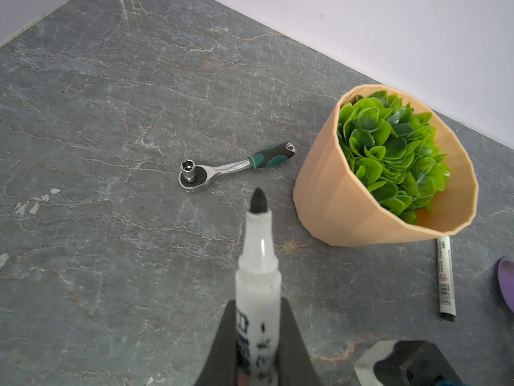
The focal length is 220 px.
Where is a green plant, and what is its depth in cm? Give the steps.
Pixel: (394, 157)
Endpoints: (356, 98), (434, 193)
Span in the image = √((434 - 356)² + (193 - 98)²) = 123 px
Actual span ≈ 10.0 cm
Distance = focal length · actual span / span in the image = 220 · 10.0 / 123 = 17.9 cm
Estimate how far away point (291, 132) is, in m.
0.32
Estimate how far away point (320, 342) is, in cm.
22.2
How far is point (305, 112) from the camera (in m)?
0.35
